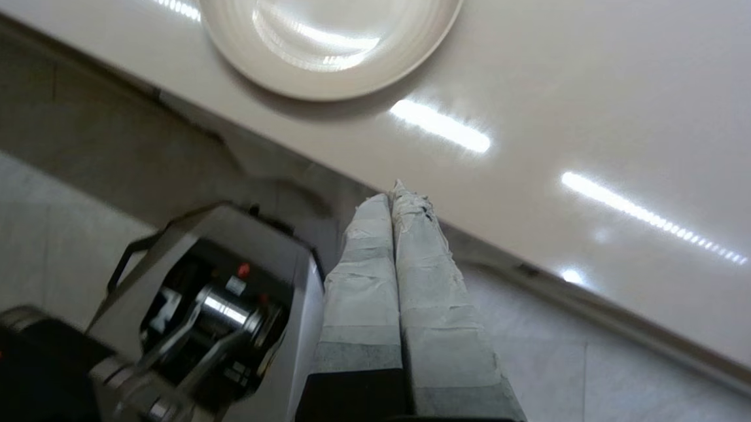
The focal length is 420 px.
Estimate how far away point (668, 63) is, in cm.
31.5
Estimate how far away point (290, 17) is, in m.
0.334
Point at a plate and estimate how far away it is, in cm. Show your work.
Location: (324, 44)
Edges: (215, 45), (437, 45)
Size in pixels = 437 − 215 = 222 px
Physical size ≈ 16.9 cm
Depth = focal length × physical size ÷ size in pixels = 420 × 16.9 ÷ 222 = 32.0 cm
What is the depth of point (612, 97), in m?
0.317
